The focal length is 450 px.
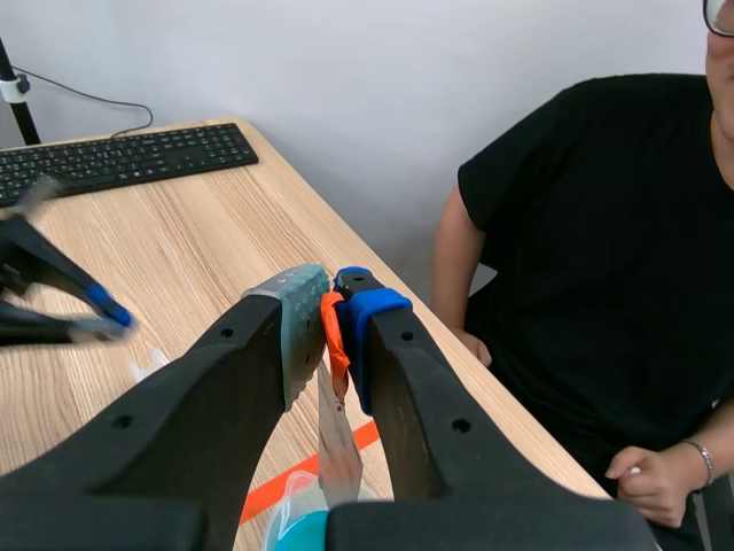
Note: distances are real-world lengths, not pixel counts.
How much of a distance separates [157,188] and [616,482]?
2.636 ft

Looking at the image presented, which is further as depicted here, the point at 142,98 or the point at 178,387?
the point at 142,98

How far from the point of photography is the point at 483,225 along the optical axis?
73.2cm

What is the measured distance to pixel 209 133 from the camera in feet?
2.54

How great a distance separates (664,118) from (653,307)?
23.4cm

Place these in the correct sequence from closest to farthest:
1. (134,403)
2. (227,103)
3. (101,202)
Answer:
1. (134,403)
2. (101,202)
3. (227,103)

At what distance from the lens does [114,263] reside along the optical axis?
1.829ft

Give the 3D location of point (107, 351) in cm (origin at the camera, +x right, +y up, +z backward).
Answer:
(-28.3, -8.4, -47.1)

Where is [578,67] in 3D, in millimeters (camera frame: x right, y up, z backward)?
(344, 346, -746)

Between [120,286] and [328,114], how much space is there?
1.605 ft

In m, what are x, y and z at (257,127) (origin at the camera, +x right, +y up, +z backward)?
(-0.226, 0.281, -0.869)

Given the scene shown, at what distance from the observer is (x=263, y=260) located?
0.61 meters

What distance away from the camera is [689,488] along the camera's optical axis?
606 millimetres

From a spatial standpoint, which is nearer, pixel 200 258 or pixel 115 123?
pixel 200 258

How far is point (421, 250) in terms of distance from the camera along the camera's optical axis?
1.04 m

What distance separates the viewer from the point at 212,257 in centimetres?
59.5

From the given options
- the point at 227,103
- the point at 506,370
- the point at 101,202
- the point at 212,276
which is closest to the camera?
the point at 212,276

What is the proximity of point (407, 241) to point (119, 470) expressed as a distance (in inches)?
38.81

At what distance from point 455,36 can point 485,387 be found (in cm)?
56.2

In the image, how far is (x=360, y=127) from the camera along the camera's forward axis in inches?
33.62

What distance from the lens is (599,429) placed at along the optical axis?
643mm

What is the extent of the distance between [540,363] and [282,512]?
1.534 feet
